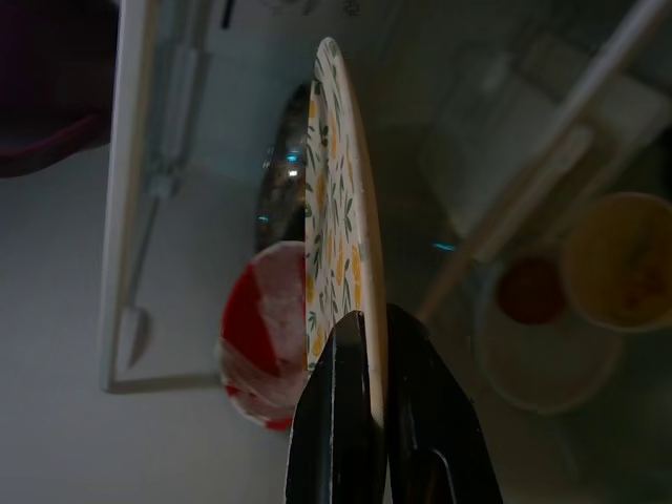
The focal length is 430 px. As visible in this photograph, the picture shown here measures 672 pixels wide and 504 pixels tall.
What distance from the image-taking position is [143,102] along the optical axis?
190 mm

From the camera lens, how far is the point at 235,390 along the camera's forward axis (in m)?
0.276

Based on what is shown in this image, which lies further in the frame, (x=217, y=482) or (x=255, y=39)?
(x=255, y=39)

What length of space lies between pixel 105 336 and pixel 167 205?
0.217 metres

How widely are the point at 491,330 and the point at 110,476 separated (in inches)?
13.16

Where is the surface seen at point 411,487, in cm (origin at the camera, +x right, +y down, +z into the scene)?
(1.1, 3.7, 6.3)

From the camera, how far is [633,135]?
0.914 feet

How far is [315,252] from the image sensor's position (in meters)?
0.214

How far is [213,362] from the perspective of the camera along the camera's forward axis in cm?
32.0

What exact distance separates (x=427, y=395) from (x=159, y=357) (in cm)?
28.0

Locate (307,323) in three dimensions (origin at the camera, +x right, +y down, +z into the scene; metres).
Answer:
(-0.016, 0.044, 0.235)

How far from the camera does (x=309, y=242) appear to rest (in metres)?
0.226

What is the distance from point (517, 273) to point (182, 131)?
40.9 centimetres

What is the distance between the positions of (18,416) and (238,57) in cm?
38.7

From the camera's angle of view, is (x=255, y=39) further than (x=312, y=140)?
Yes

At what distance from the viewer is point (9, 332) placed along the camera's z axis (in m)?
0.277

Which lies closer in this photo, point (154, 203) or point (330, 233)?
point (330, 233)

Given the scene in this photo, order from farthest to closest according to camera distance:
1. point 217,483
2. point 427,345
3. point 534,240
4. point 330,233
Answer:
point 534,240 > point 217,483 > point 330,233 > point 427,345

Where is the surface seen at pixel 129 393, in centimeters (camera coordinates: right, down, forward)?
(-13.6, 9.8, 27.7)

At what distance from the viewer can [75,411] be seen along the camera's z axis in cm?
25.7

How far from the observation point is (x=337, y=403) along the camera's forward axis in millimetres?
69

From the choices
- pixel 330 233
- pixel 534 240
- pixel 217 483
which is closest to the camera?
pixel 330 233

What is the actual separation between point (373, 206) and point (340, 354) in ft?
0.101
